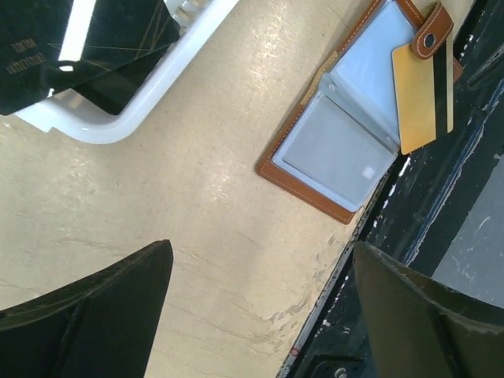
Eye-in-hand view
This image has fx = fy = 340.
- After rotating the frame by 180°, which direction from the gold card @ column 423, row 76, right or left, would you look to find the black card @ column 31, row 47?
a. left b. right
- b.
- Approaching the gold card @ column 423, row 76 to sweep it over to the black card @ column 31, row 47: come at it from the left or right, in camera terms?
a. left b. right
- b.
